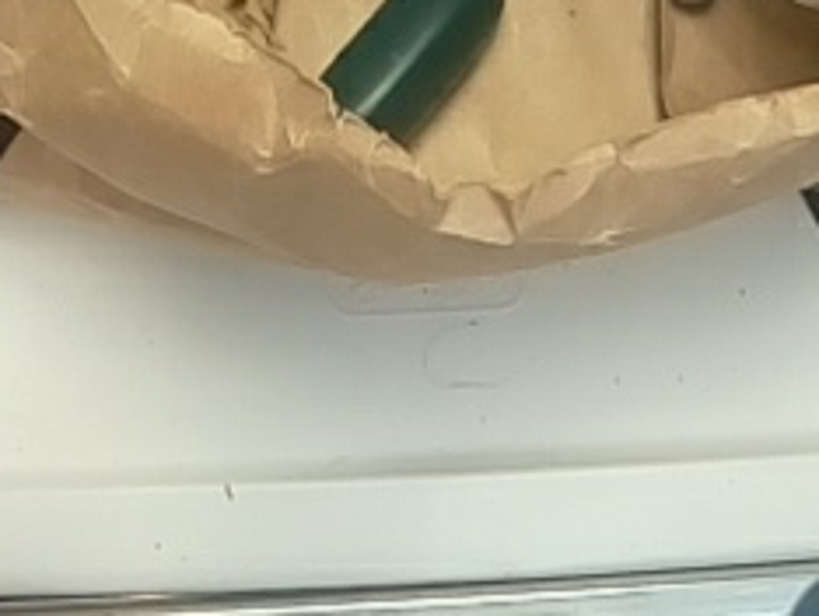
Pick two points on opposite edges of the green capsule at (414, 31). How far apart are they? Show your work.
Actual size ≈ 2.8 cm
Endpoints: (381, 2), (468, 78)
Size in the image = √((468 − 381)² + (78 − 2)²) = 116 px
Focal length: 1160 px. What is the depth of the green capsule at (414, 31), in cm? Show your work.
Depth = focal length × actual size / size in the image = 1160 × 2.8 / 116 = 28.0 cm
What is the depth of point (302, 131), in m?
0.160
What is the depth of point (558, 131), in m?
0.291
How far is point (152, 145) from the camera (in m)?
0.175
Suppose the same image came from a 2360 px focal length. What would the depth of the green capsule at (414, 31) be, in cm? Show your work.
Depth = focal length × actual size / size in the image = 2360 × 2.8 / 116 = 57.0 cm
